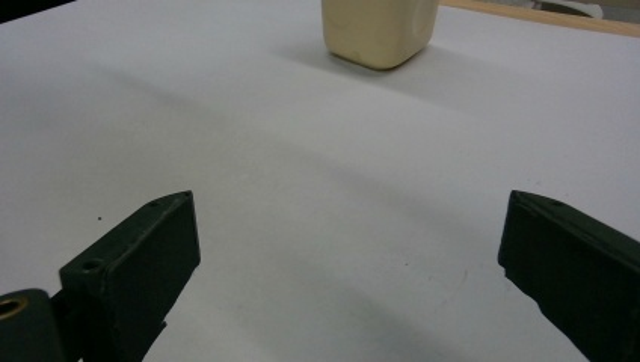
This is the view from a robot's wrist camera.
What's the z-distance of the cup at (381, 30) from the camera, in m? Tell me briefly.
That's 0.251 m.
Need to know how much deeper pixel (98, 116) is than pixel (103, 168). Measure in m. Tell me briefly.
About 0.042 m.
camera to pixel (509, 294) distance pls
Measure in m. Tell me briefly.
Estimated at 0.144 m.
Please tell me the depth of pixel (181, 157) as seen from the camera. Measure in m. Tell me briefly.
Estimated at 0.222 m.
